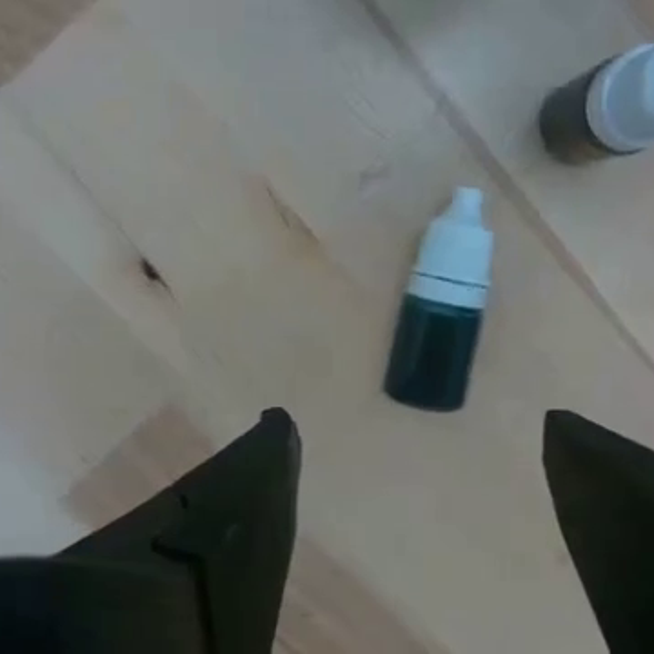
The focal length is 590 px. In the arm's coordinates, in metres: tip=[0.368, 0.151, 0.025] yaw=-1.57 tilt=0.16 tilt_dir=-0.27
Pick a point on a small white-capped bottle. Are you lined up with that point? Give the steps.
Small white-capped bottle: at (649, 93)
Going straight down, the gripper lands at: (407, 385)
Offset right in the picture ≈ 0.035 m
Offset up in the picture ≈ 0.059 m
Picture right, in the arm's axes = (cos(yaw), sin(yaw)) = (cos(-1.57), sin(-1.57)) = (0.001, -1.000)
Picture up, in the arm's axes = (-sin(yaw), cos(yaw)) = (1.000, 0.001)
Move = offset right * picture right + offset up * picture up = 0.035 * (0.001, -1.000) + 0.059 * (1.000, 0.001) = (0.059, -0.035) m
Target = tip + move = (0.368, 0.151) + (0.059, -0.035) = (0.427, 0.116) m
Length of the move = sqrt(0.059^2 + (-0.035)^2) = 0.069 m
Lined up (within 0.02 m)? 0.069 >= 0.02, so no
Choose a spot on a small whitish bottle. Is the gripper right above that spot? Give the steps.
Small whitish bottle: at (440, 320)
Going straight down, the gripper lands at: (407, 385)
Offset right in the picture ≈ 0.007 m
Offset up in the picture ≈ 0.016 m
Picture right, in the arm's axes = (cos(yaw), sin(yaw)) = (cos(-1.57), sin(-1.57)) = (0.001, -1.000)
Picture up, in the arm's axes = (-sin(yaw), cos(yaw)) = (1.000, 0.001)
Move = offset right * picture right + offset up * picture up = 0.007 * (0.001, -1.000) + 0.016 * (1.000, 0.001) = (0.016, -0.007) m
Target = tip + move = (0.368, 0.151) + (0.016, -0.007) = (0.384, 0.144) m
Length of the move = sqrt(0.016^2 + (-0.007)^2) = 0.017 m
Lined up (within 0.02 m)? 0.017 < 0.02, so yes
